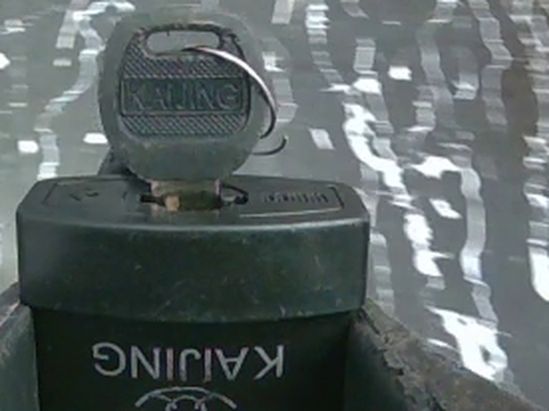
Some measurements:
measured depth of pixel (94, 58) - 31cm
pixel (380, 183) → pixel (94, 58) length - 14cm
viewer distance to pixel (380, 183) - 36cm
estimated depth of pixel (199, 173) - 12cm
